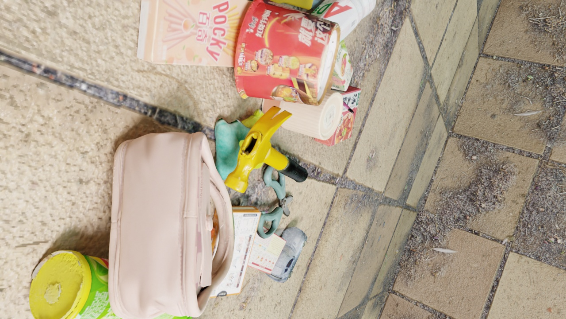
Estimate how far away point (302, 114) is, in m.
0.617
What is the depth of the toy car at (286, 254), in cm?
85.8
